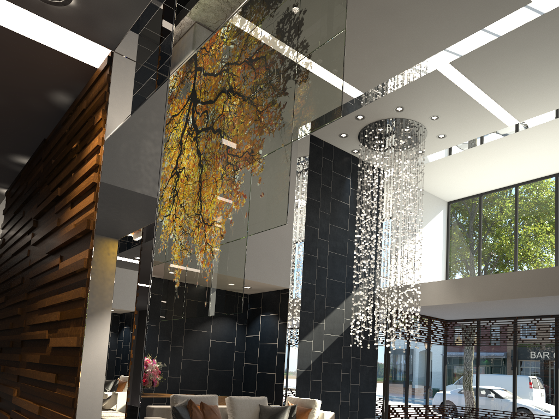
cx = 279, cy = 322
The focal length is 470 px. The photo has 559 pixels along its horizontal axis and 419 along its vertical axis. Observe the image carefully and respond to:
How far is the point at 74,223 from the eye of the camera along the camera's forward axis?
8.27ft

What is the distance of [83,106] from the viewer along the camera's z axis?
2.60 meters

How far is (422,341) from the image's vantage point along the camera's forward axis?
11.2 metres

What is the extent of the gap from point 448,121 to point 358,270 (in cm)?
325

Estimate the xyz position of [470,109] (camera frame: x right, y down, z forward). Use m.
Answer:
(3.30, -3.67, 8.12)

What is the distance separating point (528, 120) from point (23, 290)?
865 centimetres

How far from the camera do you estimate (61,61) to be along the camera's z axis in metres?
2.46

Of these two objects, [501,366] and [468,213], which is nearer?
[501,366]

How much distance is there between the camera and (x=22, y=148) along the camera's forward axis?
352 centimetres

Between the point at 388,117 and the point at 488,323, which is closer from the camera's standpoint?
the point at 388,117

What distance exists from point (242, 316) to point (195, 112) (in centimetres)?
560

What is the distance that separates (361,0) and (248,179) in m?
4.01

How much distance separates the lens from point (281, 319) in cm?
883

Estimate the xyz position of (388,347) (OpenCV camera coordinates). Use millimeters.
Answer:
(2433, 550, 10465)

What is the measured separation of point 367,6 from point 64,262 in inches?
218

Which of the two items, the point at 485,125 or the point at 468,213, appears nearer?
the point at 485,125

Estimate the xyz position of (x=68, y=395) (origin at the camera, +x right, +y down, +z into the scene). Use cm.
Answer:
(-101, 35, 225)

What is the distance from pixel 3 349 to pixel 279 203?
8.18ft

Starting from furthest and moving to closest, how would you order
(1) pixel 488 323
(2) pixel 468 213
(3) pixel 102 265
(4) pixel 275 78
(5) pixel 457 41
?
(2) pixel 468 213 > (1) pixel 488 323 > (5) pixel 457 41 > (4) pixel 275 78 > (3) pixel 102 265

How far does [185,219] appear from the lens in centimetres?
426

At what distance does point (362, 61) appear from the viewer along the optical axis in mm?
7059

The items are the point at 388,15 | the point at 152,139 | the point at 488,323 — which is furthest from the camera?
the point at 488,323

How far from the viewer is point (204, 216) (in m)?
3.99
